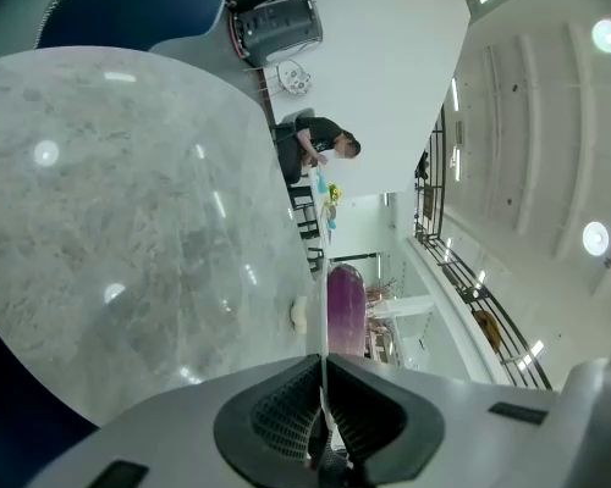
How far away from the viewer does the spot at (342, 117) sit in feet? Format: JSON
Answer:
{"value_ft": 8.5}
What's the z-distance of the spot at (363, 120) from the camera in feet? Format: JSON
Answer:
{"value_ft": 8.4}
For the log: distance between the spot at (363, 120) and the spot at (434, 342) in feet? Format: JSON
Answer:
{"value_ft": 14.1}
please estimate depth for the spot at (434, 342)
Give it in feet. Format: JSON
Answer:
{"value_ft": 9.6}
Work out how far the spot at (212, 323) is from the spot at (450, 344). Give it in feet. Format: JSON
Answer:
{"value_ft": 11.8}
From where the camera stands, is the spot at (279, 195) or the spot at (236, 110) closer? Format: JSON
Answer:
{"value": "spot at (236, 110)"}
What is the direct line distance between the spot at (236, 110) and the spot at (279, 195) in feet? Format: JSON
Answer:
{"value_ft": 0.9}
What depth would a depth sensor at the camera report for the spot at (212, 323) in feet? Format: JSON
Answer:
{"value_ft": 0.7}
